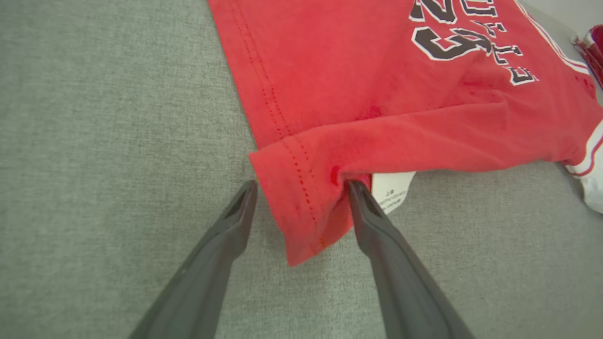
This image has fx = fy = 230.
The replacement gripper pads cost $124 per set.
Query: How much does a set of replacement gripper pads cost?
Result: $124 per set
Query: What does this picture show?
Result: A dark two-fingered gripper is at the folded corner of a red garment with black and white lettering, lying on a grey surface.
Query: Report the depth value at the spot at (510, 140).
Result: 5.9 in
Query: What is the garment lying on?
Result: The garment is lying on a grey surface.
